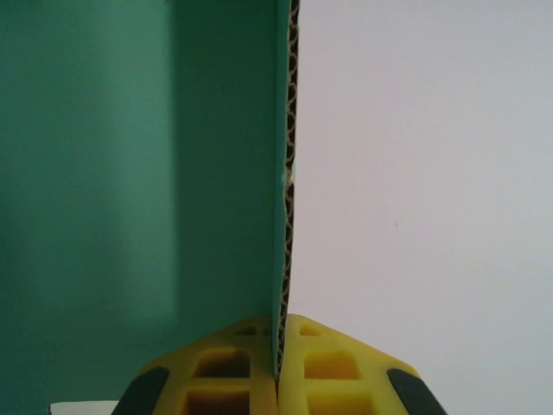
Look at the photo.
(1) Pixel (152, 237) — depth?
Solution: Roughly 10.8 centimetres from the viewpoint.
(2) How far from the camera would you say pixel (260, 361) is?
Solution: It's roughly 6.7 centimetres from the lens.
(3) Distance of pixel (260, 361) relative to pixel (259, 174)?
Solution: roughly 5.6 centimetres
(4) Find the distance between pixel (200, 128) and the camera.
Solution: Estimated at 10.2 centimetres.
(5) how far is it pixel (213, 24) to pixel (286, 335)
Solution: They're about 8.5 centimetres apart.
(6) Pixel (286, 335) vs pixel (259, 174), which is nearer the lens?
Solution: That would be pixel (286, 335).
(7) Need depth of pixel (213, 24) from the camera.
Solution: About 9.5 centimetres.
